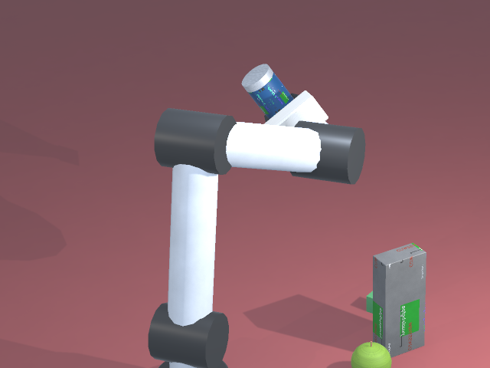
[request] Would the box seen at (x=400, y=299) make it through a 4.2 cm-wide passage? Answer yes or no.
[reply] no
